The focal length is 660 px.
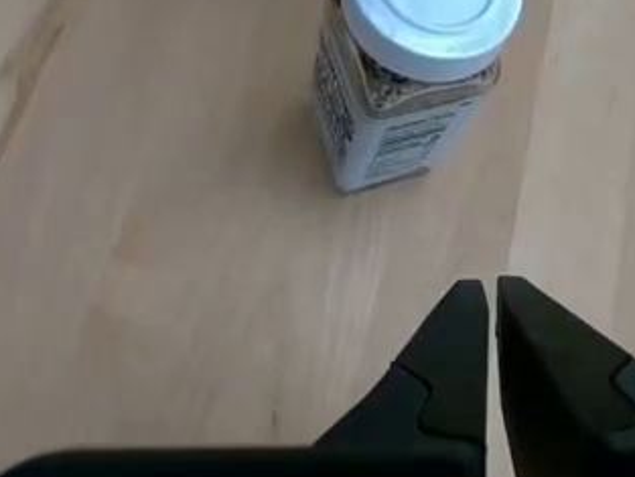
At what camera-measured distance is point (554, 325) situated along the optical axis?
0.082 metres

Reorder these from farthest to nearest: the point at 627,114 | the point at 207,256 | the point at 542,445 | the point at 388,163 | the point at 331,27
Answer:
the point at 627,114
the point at 207,256
the point at 388,163
the point at 331,27
the point at 542,445

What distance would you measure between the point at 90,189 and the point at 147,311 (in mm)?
48

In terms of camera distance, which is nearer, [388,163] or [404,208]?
[388,163]

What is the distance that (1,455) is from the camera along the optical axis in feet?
0.734

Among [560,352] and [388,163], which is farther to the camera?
[388,163]

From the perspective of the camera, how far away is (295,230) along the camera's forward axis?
247 mm

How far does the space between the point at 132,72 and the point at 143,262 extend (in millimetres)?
73

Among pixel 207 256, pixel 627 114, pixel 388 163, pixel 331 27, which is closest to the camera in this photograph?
pixel 331 27

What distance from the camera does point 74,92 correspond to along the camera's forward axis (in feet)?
0.830

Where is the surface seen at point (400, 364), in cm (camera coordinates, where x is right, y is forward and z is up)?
(1.0, 7.5, -1.4)

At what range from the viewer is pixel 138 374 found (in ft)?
0.761

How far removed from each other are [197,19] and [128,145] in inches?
2.29

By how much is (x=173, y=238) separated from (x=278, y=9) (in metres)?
0.102

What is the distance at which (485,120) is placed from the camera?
0.867ft

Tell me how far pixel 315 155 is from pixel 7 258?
0.363ft

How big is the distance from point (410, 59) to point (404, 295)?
112 millimetres

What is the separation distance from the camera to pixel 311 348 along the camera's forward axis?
0.238 meters

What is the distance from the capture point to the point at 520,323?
0.277 feet

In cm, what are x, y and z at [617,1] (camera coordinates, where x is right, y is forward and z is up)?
(14.1, 28.5, 11.1)

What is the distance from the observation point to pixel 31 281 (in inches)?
9.31

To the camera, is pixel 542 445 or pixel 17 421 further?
pixel 17 421

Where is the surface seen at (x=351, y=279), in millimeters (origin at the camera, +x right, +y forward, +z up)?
(14, 245, -15)
